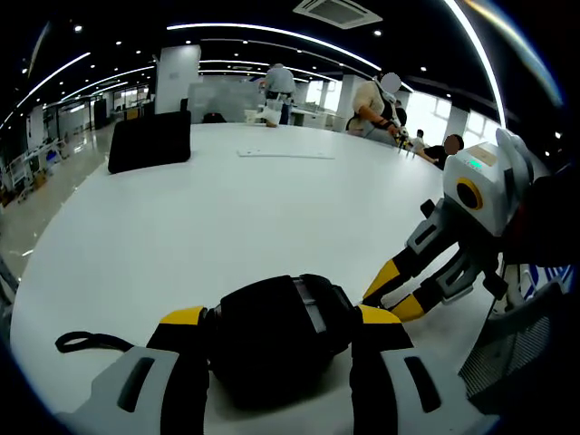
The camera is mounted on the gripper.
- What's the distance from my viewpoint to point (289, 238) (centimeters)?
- 24.9 cm
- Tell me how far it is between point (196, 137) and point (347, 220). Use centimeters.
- 63.1 cm
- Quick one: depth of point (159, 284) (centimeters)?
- 15.9 cm
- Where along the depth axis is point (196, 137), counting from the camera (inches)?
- 24.6 in
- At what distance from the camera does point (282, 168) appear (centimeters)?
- 45.2 cm
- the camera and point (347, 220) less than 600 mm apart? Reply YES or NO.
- YES
